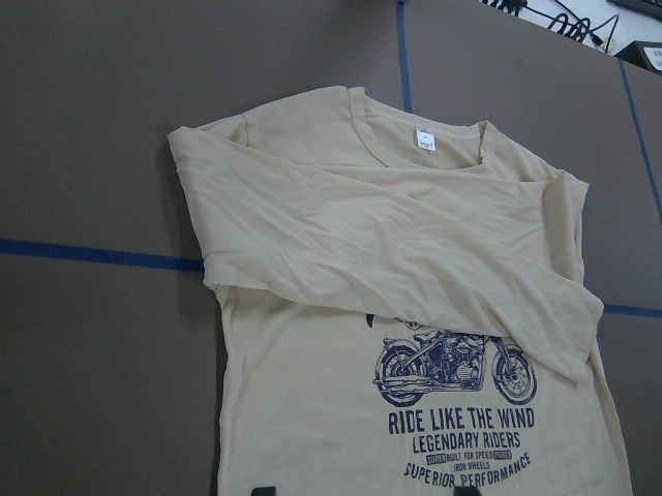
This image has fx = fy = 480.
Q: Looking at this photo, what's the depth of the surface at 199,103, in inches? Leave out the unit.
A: 16.2
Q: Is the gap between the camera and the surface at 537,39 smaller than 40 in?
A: Yep.
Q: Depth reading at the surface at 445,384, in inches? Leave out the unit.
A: 16.5
